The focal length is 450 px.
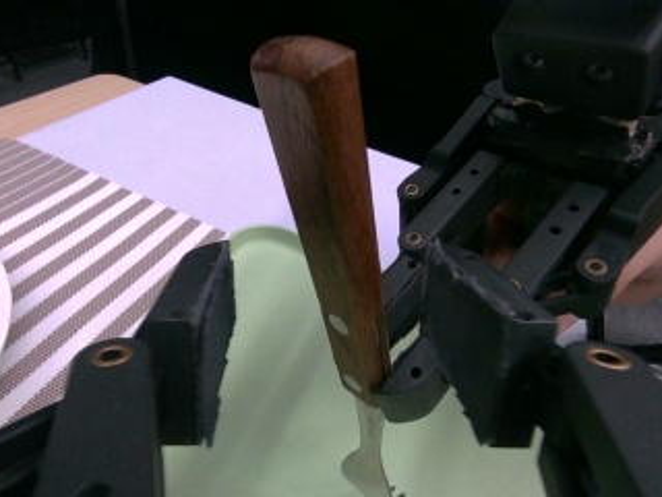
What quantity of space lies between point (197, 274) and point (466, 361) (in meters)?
0.051

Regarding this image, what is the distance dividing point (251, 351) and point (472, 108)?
0.178 meters

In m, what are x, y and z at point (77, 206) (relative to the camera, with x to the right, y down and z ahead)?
(-0.198, -0.033, 0.333)

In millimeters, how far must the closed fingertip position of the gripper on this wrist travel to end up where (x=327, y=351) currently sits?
177

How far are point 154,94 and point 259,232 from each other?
0.930 feet

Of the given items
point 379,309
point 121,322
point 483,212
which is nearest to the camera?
point 379,309

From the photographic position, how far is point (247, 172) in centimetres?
42.4

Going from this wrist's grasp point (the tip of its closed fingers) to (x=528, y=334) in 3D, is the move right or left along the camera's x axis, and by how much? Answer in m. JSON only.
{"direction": "right", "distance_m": 0.031}

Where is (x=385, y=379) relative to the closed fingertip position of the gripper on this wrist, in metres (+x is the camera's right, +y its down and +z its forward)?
(0.016, 0.029, 0.012)

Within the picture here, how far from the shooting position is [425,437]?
9.93 inches

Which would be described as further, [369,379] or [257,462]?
[257,462]

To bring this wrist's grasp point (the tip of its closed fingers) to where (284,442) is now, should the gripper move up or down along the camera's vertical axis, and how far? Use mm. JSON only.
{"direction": "down", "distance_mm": 93}

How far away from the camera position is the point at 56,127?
0.413m

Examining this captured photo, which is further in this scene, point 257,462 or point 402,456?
point 402,456

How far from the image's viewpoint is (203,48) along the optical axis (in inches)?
47.80

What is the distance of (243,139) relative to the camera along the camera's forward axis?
0.472 metres

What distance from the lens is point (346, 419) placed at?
0.817 ft

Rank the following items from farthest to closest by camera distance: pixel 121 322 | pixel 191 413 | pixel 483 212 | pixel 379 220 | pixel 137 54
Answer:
pixel 137 54, pixel 379 220, pixel 121 322, pixel 483 212, pixel 191 413

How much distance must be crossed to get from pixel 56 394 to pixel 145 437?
21.6 centimetres

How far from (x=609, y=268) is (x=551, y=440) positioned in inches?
2.94

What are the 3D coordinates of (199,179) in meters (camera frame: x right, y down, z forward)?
(-0.120, -0.063, 0.399)

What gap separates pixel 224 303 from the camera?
0.283ft

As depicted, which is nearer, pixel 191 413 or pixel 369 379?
pixel 191 413

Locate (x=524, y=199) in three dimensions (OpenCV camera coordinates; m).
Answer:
(0.071, -0.018, 0.174)

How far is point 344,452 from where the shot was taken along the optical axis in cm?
23.4

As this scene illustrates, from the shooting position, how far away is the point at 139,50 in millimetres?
1346

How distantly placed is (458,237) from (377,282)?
0.073 metres
